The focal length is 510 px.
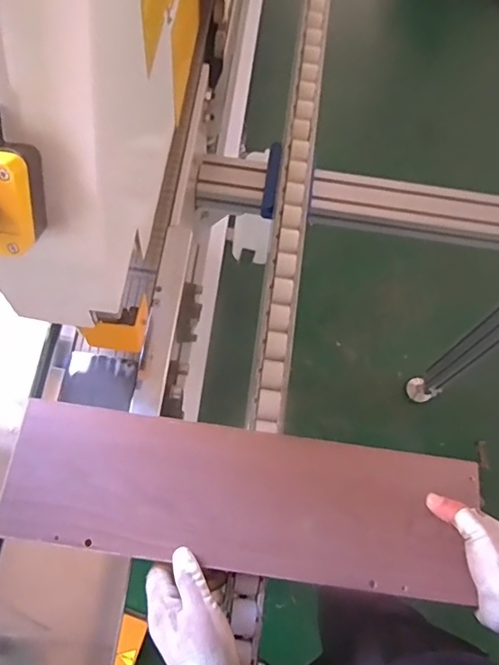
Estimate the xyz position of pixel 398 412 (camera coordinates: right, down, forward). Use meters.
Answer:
(0.477, 0.265, 1.679)

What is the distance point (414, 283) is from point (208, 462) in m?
1.285

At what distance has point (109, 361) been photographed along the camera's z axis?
0.599 metres

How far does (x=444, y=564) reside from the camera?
0.518m

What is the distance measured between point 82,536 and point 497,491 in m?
1.396

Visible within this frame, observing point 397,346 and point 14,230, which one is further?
point 397,346

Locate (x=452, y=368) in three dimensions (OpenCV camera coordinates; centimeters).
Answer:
(56.6, 10.7, 148.1)

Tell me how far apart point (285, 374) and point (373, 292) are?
1137 mm

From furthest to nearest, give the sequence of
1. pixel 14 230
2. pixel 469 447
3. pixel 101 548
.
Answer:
pixel 469 447
pixel 101 548
pixel 14 230

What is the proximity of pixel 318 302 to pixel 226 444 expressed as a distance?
1205mm

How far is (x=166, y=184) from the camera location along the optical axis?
723 mm

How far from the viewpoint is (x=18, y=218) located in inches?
14.25

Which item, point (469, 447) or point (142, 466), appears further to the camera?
point (469, 447)

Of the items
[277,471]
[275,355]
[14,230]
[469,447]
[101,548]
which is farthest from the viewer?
[469,447]

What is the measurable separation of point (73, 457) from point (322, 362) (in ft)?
4.164

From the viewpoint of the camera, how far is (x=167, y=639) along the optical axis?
444 mm

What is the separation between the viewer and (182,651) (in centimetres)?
43.2

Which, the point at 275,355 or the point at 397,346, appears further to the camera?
the point at 397,346

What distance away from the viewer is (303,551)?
513 millimetres

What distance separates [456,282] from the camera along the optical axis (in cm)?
161.1

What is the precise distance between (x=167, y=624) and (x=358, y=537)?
0.690ft

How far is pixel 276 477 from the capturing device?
1.773 ft

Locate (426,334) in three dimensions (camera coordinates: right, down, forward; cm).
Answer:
(55.7, 1.6, 167.9)
